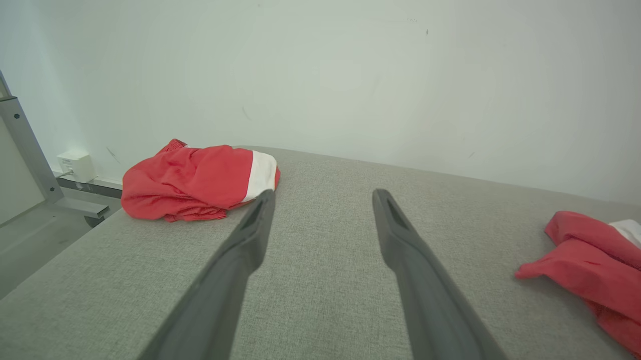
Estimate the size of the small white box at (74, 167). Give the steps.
Physical size ≈ 9.6 cm
Edges: (62, 171), (92, 162)
Size in the image = √((92 − 62)² + (171 − 162)²) = 31 px
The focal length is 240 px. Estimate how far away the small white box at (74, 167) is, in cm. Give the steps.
Depth = focal length × physical size / size in the image = 240 × 9.6 / 31 = 74.3 cm
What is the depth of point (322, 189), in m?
0.354
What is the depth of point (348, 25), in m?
0.508
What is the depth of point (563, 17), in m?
0.442
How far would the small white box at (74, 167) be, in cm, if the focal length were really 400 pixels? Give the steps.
Depth = focal length × physical size / size in the image = 400 × 9.6 / 31 = 123.9 cm
